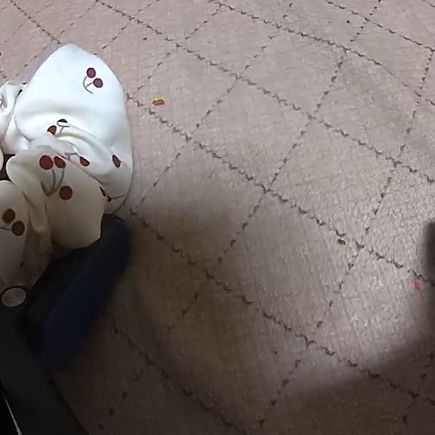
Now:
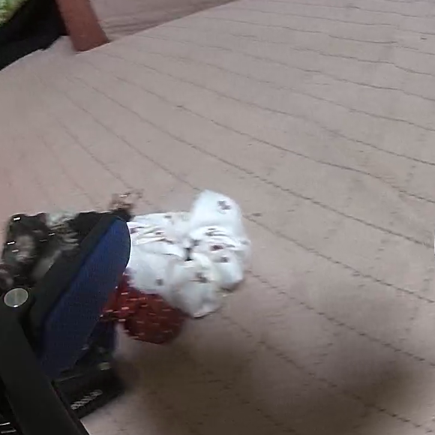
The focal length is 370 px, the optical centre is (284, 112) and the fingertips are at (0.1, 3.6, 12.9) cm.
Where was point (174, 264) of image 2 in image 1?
out of view
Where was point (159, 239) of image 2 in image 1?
out of view
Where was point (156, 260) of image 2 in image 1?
out of view
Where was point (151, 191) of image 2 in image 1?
[11, 56]
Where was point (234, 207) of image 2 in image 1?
[111, 82]
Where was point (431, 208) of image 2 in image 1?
out of view
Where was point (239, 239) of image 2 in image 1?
[108, 149]
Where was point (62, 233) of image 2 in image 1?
out of view
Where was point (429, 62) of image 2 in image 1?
out of view
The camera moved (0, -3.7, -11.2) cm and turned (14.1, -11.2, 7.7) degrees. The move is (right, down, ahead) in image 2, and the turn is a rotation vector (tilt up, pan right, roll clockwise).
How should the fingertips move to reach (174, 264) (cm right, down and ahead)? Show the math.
In image 1: out of view, so can't triangulate
Estimated depth ≈ 17.2 cm
Right of the camera ≈ -5.6 cm
Down from the camera ≈ 7.8 cm
Offset = (right, down, depth) − fingertips = (-5.6, 7.8, 17.2) − (0.1, 3.6, 12.9) = (-5.7, 4.2, 4.3) cm
Is that point where the fingertips would close? no
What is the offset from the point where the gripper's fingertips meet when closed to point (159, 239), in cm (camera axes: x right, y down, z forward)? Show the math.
In image 1: out of view, so can't triangulate
Estimated depth ≈ 18.6 cm
Right of the camera ≈ -6.8 cm
Down from the camera ≈ 6.9 cm
Offset = (right, down, depth) − fingertips = (-6.8, 6.9, 18.6) − (0.1, 3.6, 12.9) = (-6.9, 3.3, 5.7) cm
Is that point where the fingertips would close? no
